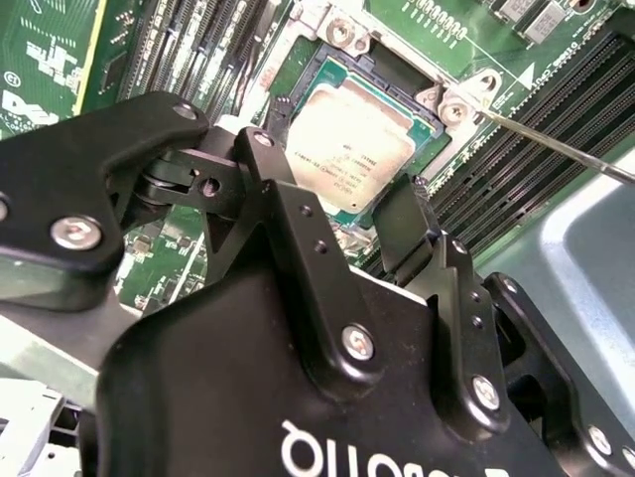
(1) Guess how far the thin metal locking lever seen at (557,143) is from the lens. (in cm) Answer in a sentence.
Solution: The thin metal locking lever seen at (557,143) sits about 10.4cm away.
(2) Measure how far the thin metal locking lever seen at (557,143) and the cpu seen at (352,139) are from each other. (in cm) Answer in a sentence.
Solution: My estimate is 6.2cm.
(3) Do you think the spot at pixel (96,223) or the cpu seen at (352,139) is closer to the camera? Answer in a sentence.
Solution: That would be the spot at pixel (96,223).
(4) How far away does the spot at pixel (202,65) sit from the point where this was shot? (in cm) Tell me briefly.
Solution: Close to 12.8cm.
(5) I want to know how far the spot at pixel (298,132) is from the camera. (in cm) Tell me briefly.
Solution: Maybe 13.6cm.
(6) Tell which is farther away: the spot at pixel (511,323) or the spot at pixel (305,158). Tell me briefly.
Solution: the spot at pixel (305,158)
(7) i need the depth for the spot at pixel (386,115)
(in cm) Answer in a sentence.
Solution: It's about 13.1cm away.
